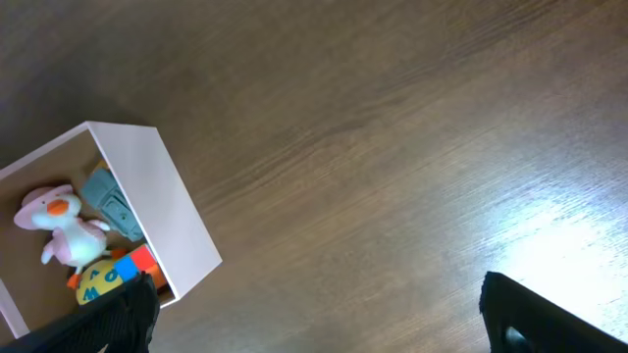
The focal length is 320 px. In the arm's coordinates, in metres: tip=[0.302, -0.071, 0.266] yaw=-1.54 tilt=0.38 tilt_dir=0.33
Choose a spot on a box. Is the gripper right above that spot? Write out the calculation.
Box: pixel (128, 145)
Going straight down, the gripper lands at: (340, 189)
Offset right in the image ≈ -0.215 m
Offset up in the image ≈ 0.049 m
Image right, in the arm's axes = (cos(yaw), sin(yaw)) = (cos(-1.54), sin(-1.54)) = (0.031, -1.000)
Image up, in the arm's axes = (-sin(yaw), cos(yaw)) = (1.000, 0.031)
Move = offset right × image right + offset up × image up = -0.215 × (0.031, -1.000) + 0.049 × (1.000, 0.031) = (0.042, 0.217) m
Goal = tip + move = (0.302, -0.071) + (0.042, 0.217) = (0.344, 0.146) m
Length of the move = √(0.042² + 0.217²) = 0.221 m
Lined up (within 0.02 m)? 0.221 ≥ 0.02, so no
